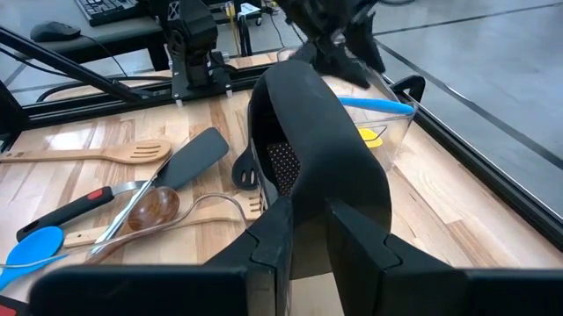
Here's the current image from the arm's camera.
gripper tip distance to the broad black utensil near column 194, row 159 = 13.8 inches
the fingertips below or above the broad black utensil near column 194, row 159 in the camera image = below
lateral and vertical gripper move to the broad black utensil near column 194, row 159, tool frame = left 5.6 inches, down 3.8 inches
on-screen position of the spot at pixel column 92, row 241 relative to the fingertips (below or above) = below
